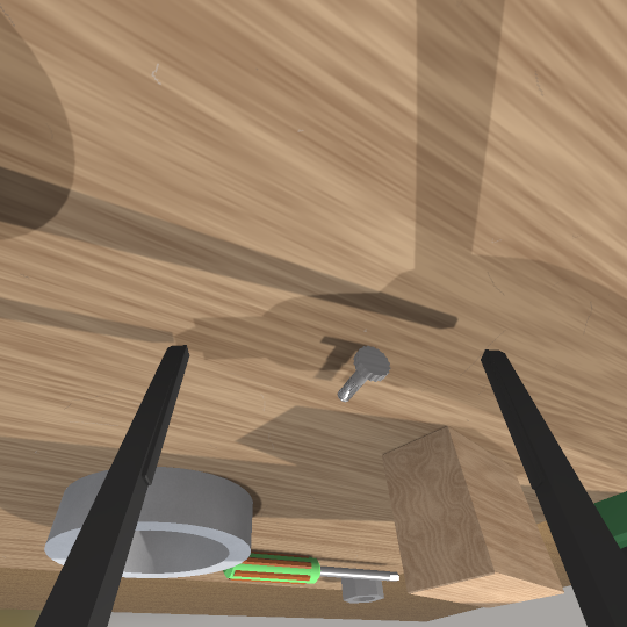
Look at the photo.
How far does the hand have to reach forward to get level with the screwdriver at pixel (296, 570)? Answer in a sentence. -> The axial distance from the jaws to the screwdriver at pixel (296, 570) is 0.8cm.
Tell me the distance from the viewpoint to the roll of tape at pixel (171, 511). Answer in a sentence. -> In this image, the depth of the roll of tape is roughly 17.9cm.
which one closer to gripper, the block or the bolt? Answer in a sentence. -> Of the block and the bolt, the fingers are closer to the bolt.
